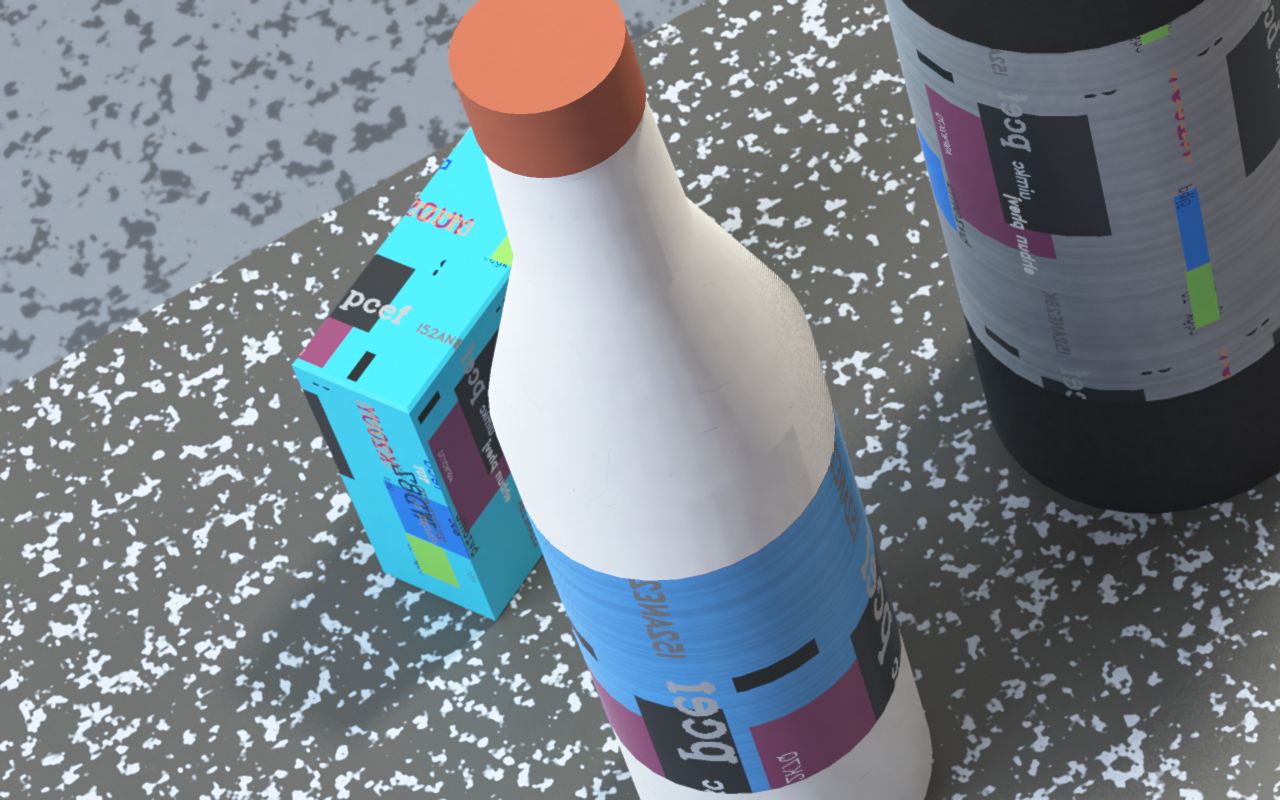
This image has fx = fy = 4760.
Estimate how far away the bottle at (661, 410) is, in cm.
85.6
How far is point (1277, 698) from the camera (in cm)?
95.5
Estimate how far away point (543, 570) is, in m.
1.010
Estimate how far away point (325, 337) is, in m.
0.959
